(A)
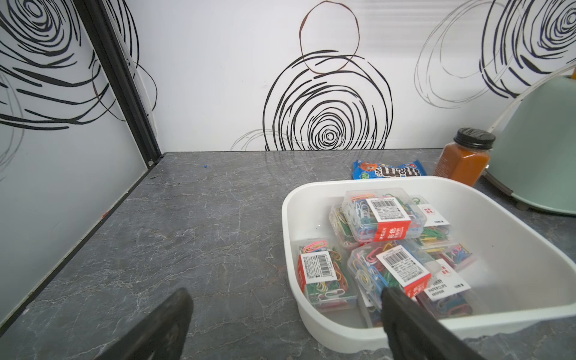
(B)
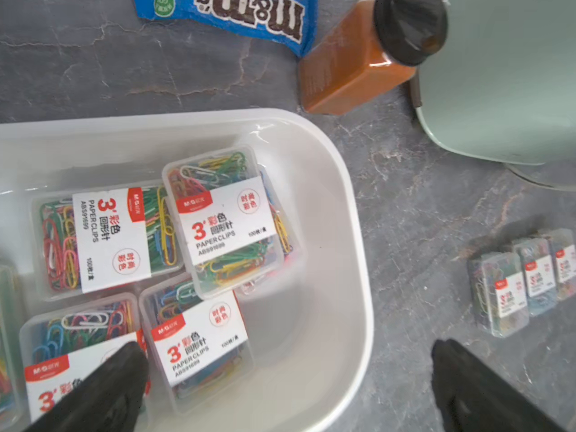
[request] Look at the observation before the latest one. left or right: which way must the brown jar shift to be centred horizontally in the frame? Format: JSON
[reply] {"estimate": "left"}
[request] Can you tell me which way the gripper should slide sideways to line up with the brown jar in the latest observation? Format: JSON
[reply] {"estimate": "right"}
